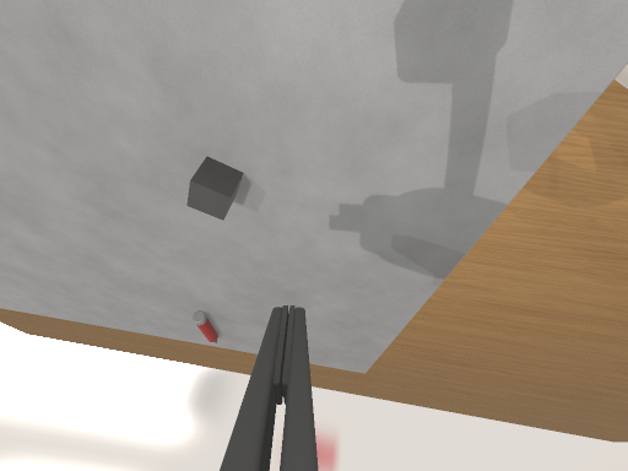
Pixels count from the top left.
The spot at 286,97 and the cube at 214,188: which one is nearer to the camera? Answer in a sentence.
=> Between the cube at 214,188 and the spot at 286,97, the nearer to the camera turns out to be the spot at 286,97.
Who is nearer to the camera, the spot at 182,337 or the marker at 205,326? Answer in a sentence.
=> Between the spot at 182,337 and the marker at 205,326, the one that comes first in depth is the marker at 205,326.
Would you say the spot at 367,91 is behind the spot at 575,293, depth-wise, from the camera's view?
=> No.
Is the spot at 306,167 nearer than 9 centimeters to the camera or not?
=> No.
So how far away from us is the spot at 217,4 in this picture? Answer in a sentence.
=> The depth of the spot at 217,4 is 11.1 centimeters.
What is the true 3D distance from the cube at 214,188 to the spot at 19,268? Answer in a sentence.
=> Taking depth into account, the cube at 214,188 and the spot at 19,268 are 40.5 centimeters apart.
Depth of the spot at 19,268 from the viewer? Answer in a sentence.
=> The spot at 19,268 is at a depth of 36.8 centimeters.
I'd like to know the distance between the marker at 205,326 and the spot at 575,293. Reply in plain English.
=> Straight-line distance, the marker at 205,326 to the spot at 575,293: 173.4 centimeters.
